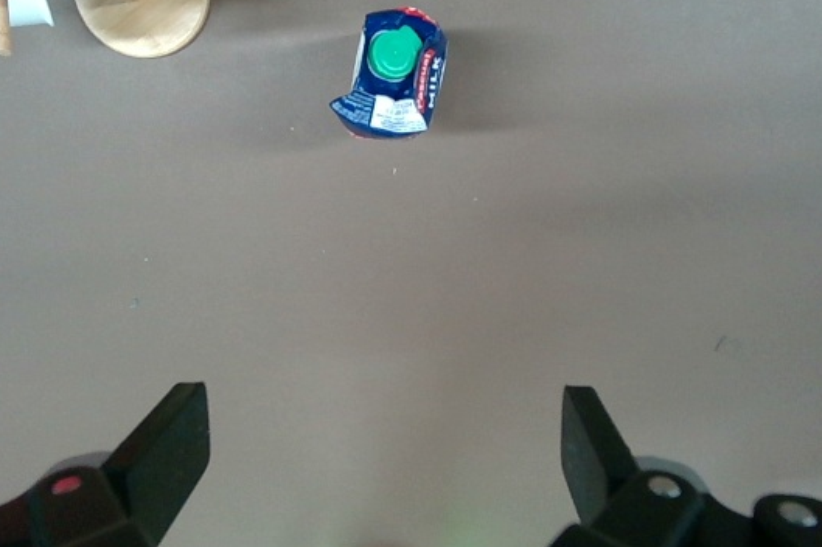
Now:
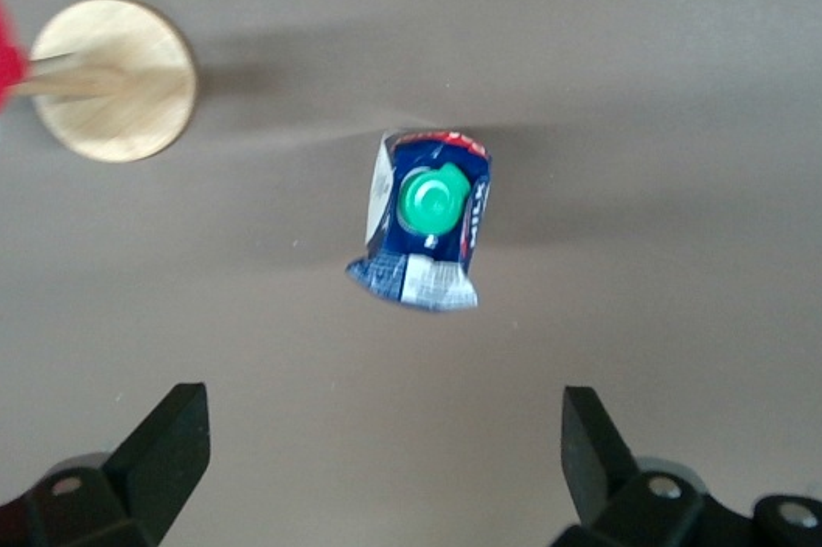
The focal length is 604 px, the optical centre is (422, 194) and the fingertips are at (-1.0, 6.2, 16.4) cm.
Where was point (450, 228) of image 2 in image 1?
[406, 74]
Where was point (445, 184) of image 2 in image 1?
[402, 41]
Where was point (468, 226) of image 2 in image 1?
[420, 74]
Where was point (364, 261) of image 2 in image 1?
[342, 99]
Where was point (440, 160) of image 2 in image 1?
[400, 25]
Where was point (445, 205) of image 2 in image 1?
[403, 57]
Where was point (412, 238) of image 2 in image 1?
[378, 81]
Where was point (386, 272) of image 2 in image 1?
[358, 108]
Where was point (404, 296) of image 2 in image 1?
[372, 124]
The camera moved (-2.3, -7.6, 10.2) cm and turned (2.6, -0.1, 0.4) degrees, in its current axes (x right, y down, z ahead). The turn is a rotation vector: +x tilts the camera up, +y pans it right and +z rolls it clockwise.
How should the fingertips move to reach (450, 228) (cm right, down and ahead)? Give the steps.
Match in image 1: (406, 74)
Lens distortion: small
With the camera's turn undone = (406, 74) rotated by (-2.6, 0.1, -0.4) degrees = (406, 102)
Shift in y = 102 - 228 = -126 px
Pixels from centre = 102 - 194 = -92 px
Depth = (focal length * move down - pixels from centre * move ahead) / shift = (604 * (-7.6) - (-92) * 10.2) / (-126) = (-4590.4 - (-938.4)) / (-126) = -3652 / (-126) = 29.0 cm
Right of the camera = (x - centre x) * depth / focal length = (450 - 422) * 29.0 / 604 = 1.3 cm
Down from the camera = (y - centre y) * depth / focal length = (228 - 194) * 29.0 / 604 = 1.6 cm
From the fingertips = (right, down, depth) - fingertips = (1.3, 1.6, 29.0) - (-1.0, 6.2, 16.4) = (2.3, -4.6, 12.6) cm
Would closing now pinch that exact spot? no
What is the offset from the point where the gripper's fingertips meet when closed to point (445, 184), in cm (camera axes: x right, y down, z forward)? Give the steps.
Match in image 1: (402, 41)
Lens distortion: small
With the camera's turn undone = (402, 41) rotated by (-2.6, 0.1, -0.4) degrees = (402, 70)
Shift in y = 70 - 184 = -114 px
Pixels from centre = 70 - 194 = -124 px
Depth = (focal length * move down - pixels from centre * move ahead) / shift = (604 * (-7.6) - (-124) * 10.2) / (-114) = (-4590.4 - (-1264.8)) / (-114) = -3325.6 / (-114) = 29.2 cm
Right of the camera = (x - centre x) * depth / focal length = (445 - 422) * 29.2 / 604 = 1.1 cm
Down from the camera = (y - centre y) * depth / focal length = (184 - 194) * 29.2 / 604 = -0.5 cm
From the fingertips = (right, down, depth) - fingertips = (1.1, -0.5, 29.2) - (-1.0, 6.2, 16.4) = (2.1, -6.7, 12.8) cm
Would closing now pinch that exact spot? no
